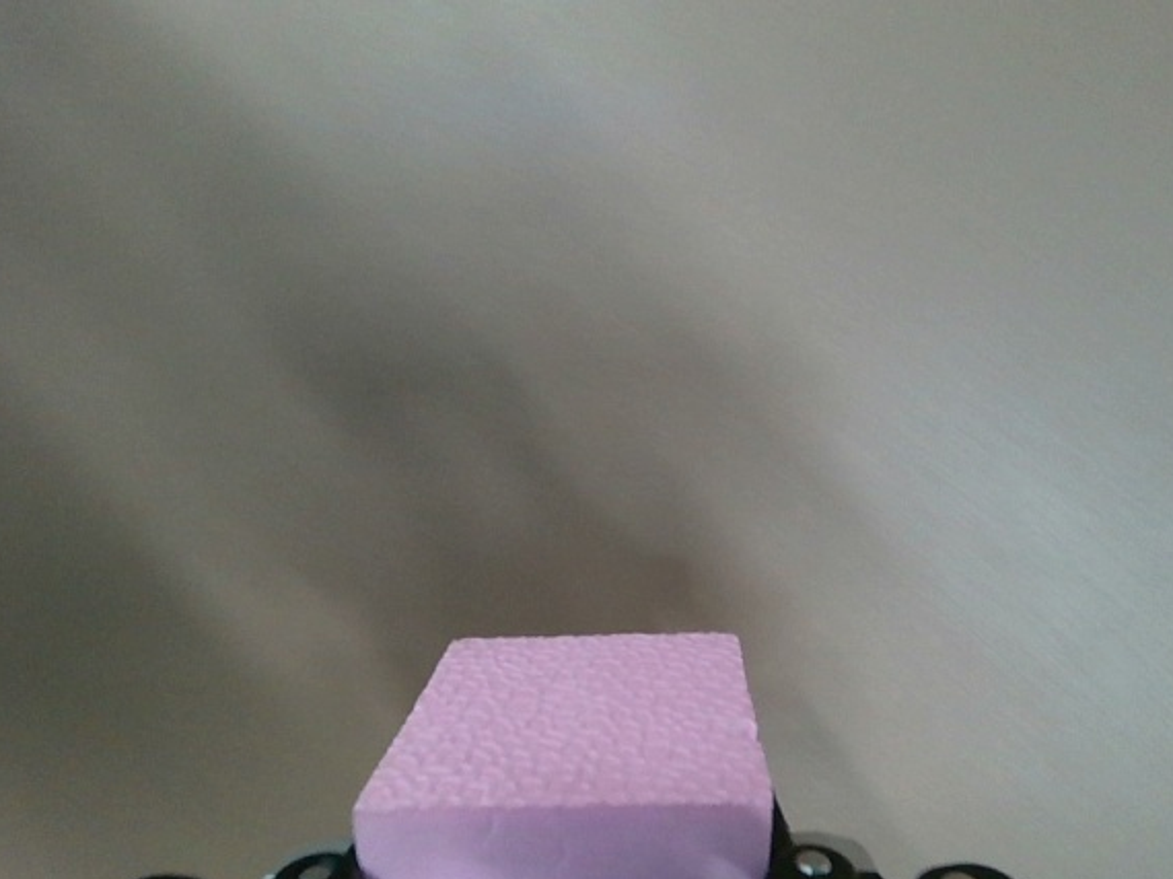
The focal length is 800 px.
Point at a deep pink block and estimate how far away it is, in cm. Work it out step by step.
Pixel: (564, 812)
Opposite edges: (354, 811), (770, 811)
Size in the image = 770 - 354 = 416 px
Real size ≈ 5.7 cm
Distance from the camera = focal length * real size / size in the image = 800 * 5.7 / 416 = 11.0 cm
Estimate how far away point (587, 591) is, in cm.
21.6
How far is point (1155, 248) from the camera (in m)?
0.185
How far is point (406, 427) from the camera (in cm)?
22.0
